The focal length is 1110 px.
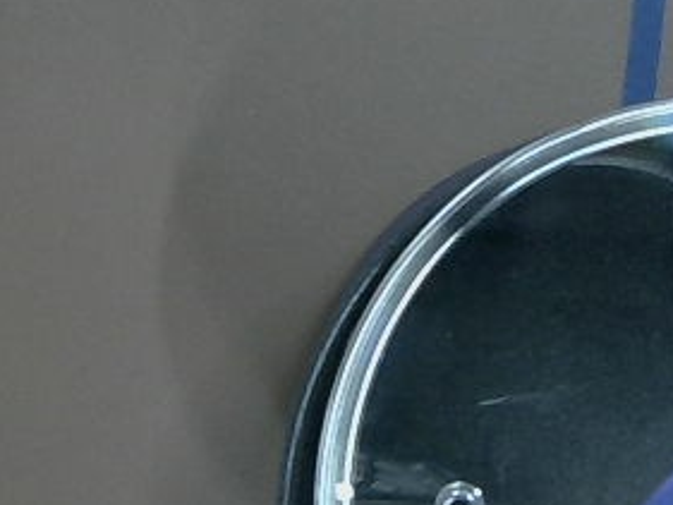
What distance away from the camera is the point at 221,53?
0.316 m

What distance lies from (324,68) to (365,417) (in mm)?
115

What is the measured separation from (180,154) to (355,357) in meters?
0.107

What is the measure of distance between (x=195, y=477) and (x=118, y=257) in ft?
0.215

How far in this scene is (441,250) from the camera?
236mm

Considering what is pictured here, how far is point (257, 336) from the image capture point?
32.5cm

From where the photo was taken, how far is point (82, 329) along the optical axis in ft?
1.063

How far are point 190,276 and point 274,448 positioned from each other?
55 mm

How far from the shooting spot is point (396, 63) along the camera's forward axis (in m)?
0.317

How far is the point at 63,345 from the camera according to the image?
32.4 cm

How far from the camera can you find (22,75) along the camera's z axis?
12.45 inches

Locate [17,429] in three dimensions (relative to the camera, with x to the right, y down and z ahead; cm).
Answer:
(-8.6, 4.8, 32.6)

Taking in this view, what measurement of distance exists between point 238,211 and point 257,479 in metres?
0.076

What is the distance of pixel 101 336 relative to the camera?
0.324 metres

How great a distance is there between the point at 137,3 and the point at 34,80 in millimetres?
35

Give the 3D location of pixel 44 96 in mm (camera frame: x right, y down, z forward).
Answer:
(-80, -43, 317)

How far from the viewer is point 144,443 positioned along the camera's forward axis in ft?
1.074

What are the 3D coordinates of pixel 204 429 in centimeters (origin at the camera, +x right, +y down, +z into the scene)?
(-3.6, 4.9, 32.7)
